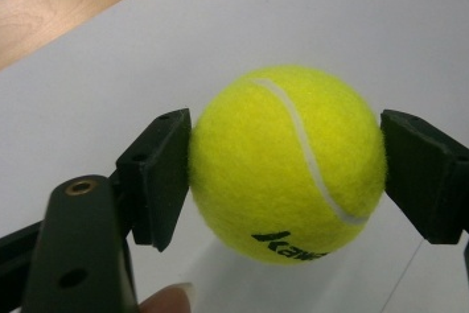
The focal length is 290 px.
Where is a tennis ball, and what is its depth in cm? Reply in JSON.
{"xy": [287, 151], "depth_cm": 6.5}
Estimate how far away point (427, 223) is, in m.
0.081
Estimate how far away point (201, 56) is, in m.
0.227
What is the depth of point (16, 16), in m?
0.259
